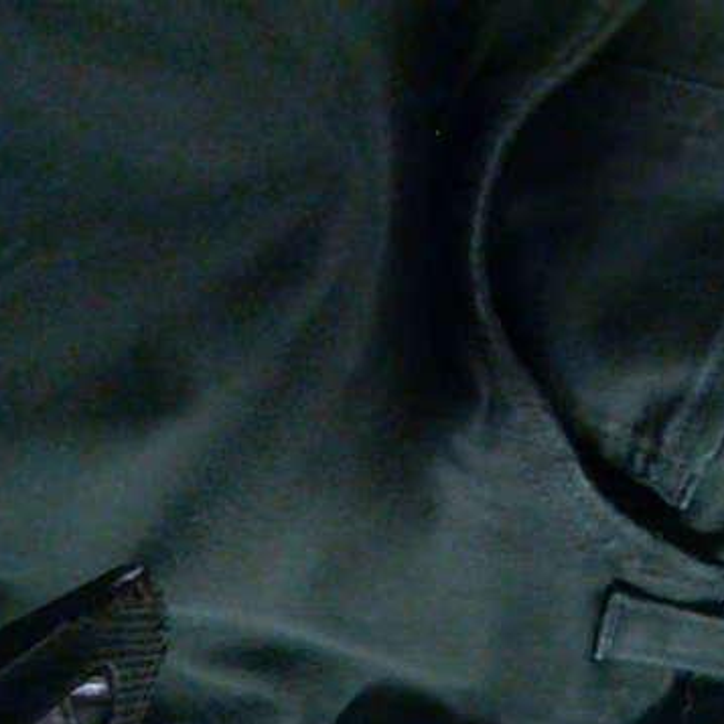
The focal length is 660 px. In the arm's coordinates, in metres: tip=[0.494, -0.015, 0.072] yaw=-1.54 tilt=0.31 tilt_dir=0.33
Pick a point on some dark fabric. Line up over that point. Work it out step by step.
Dark fabric: at (424, 317)
Spot straight below the gripper: (483, 495)
Error right in the image ≈ -0.014 m
Error up in the image ≈ 0.038 m
Image right, in the arm's axes = (cos(yaw), sin(yaw)) = (cos(-1.54), sin(-1.54)) = (0.031, -1.000)
Image up, in the arm's axes = (-sin(yaw), cos(yaw)) = (1.000, 0.031)
Move = error right × image right + error up × image up = -0.014 × (0.031, -1.000) + 0.038 × (1.000, 0.031) = (0.038, 0.015) m
New position = tip + move = (0.494, -0.015) + (0.038, 0.015) = (0.532, 0.000) m
Distance to move = √(0.038² + 0.015²) = 0.041 m
Lined up before moving (within 0.02 m)? 0.041 ≥ 0.02, so no
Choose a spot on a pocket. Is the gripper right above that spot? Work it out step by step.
Pocket: at (678, 179)
Spot straight below the gripper: (483, 495)
Error right in the image ≈ 0.037 m
Error up in the image ≈ 0.066 m
Image right, in the arm's axes = (cos(yaw), sin(yaw)) = (cos(-1.54), sin(-1.54)) = (0.031, -1.000)
Image up, in the arm's axes = (-sin(yaw), cos(yaw)) = (1.000, 0.031)
Move = error right × image right + error up × image up = 0.037 × (0.031, -1.000) + 0.066 × (1.000, 0.031) = (0.067, -0.035) m
New position = tip + move = (0.494, -0.015) + (0.067, -0.035) = (0.561, -0.050) m
Distance to move = √(0.067² + (-0.035)²) = 0.076 m
Lined up (within 0.02 m)? 0.076 ≥ 0.02, so no
